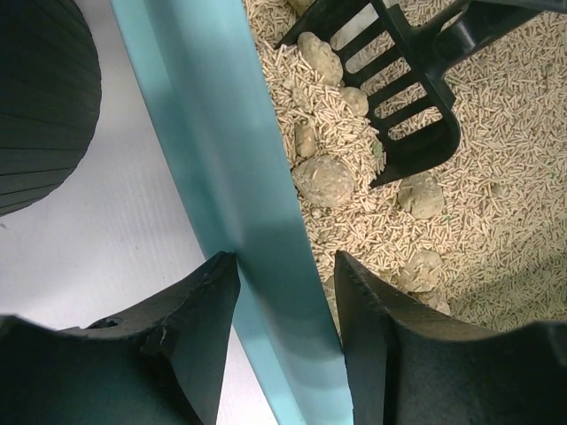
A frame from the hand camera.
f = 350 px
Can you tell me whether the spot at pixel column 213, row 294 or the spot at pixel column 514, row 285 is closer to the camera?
Going with the spot at pixel column 213, row 294.

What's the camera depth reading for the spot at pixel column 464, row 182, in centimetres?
It's 21.9 cm away.

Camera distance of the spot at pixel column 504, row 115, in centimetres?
Approximately 22.4 cm.

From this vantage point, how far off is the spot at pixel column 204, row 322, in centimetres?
Looks like 9.3 cm.

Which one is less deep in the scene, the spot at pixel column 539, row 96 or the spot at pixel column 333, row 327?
The spot at pixel column 333, row 327 is the nearer one.

